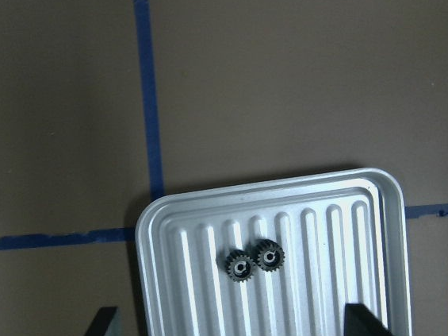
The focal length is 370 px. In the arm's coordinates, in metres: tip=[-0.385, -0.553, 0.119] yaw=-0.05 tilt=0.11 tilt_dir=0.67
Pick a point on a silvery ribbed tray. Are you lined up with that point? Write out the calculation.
Silvery ribbed tray: at (327, 307)
Where the gripper would land: (205, 251)
Offset right in the picture: about 0.096 m
Offset up in the picture: about -0.049 m
Picture right, in the arm's axes = (cos(yaw), sin(yaw)) = (cos(-0.05), sin(-0.05)) = (0.999, -0.050)
Picture up, in the arm's axes = (-sin(yaw), cos(yaw)) = (0.050, 0.999)
Move = offset right * picture right + offset up * picture up = 0.096 * (0.999, -0.050) + (-0.049) * (0.050, 0.999) = (0.093, -0.054) m
Goal = tip + move = (-0.385, -0.553) + (0.093, -0.054) = (-0.292, -0.607) m
Distance to move = sqrt(0.093^2 + (-0.054)^2) = 0.108 m
Lined up (within 0.02 m)? 0.108 >= 0.02, so no
